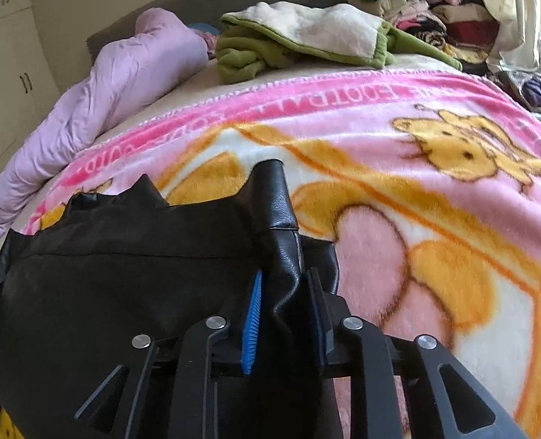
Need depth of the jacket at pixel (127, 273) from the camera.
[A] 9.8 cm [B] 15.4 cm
B
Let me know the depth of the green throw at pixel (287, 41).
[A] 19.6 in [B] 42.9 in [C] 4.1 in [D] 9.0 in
A
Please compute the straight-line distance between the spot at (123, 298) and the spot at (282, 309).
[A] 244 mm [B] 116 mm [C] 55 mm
B
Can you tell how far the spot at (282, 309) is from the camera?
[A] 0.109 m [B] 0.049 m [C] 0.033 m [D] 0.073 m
A
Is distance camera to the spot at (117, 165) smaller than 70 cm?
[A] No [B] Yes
B
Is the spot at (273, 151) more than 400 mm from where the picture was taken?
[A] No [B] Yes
A
